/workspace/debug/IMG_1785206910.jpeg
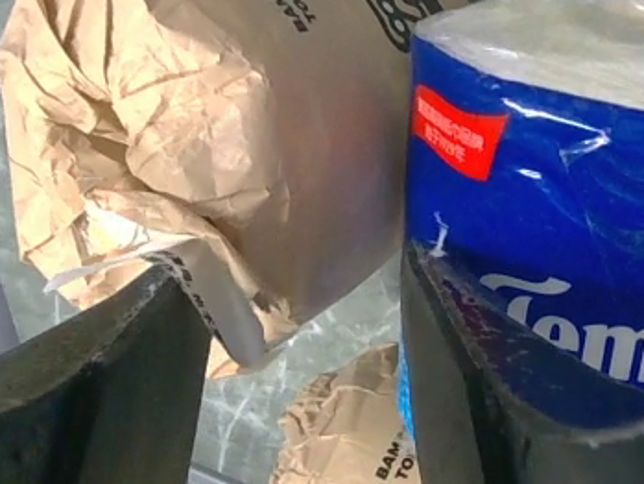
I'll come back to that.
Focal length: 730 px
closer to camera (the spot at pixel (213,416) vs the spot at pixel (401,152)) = The spot at pixel (401,152).
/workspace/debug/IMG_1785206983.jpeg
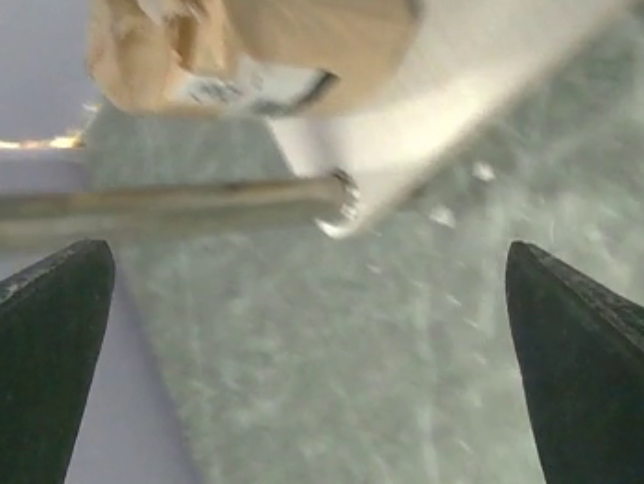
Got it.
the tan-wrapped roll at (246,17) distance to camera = 26.3 cm.
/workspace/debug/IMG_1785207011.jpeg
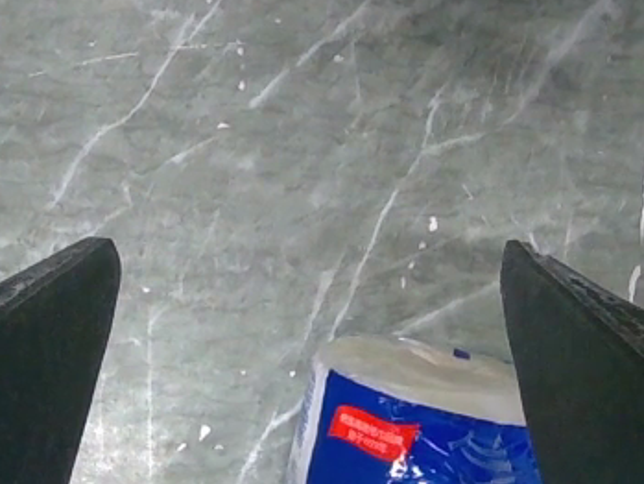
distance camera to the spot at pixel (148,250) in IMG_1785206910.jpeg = 13.5 cm.
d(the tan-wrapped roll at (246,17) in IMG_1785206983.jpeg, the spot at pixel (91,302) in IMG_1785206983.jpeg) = 15.7 cm.
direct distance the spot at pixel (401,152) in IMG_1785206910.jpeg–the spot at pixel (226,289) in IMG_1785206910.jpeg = 5.9 cm.
